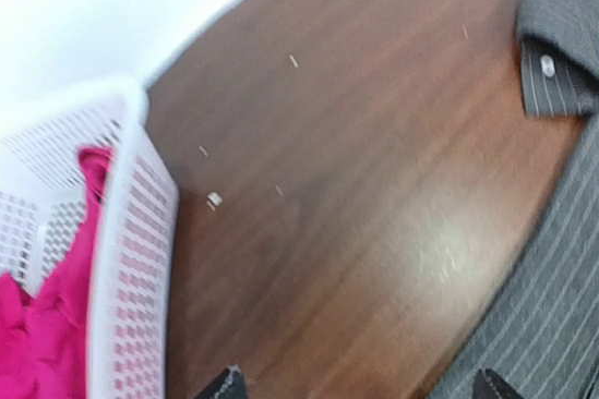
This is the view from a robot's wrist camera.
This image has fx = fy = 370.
1. Is it true that the part of the white basket seen at <42, 135> is anywhere but the right half of the image?
Yes
2. Which half, bottom or top, does the cloth seen at <587, 328> occupy after the frame is given a three-quarter turn clockwise?
Top
